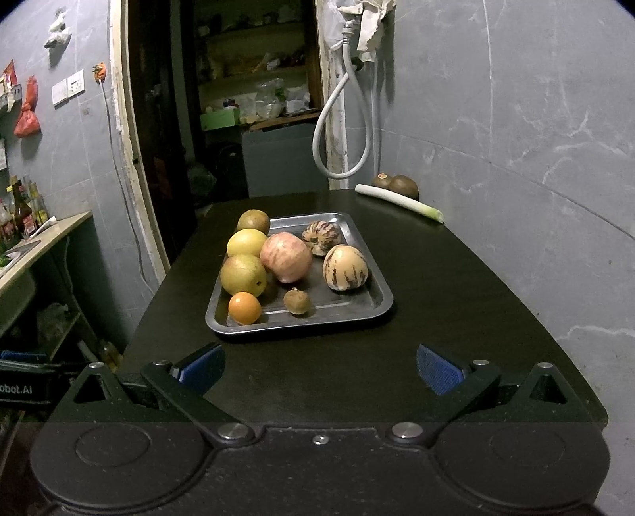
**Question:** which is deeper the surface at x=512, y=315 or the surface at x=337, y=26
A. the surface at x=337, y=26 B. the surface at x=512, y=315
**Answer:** A. the surface at x=337, y=26

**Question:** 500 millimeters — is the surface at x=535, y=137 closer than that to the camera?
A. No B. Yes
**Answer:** B. Yes

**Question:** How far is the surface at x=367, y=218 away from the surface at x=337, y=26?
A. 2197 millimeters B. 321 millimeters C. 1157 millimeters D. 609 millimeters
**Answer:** D. 609 millimeters

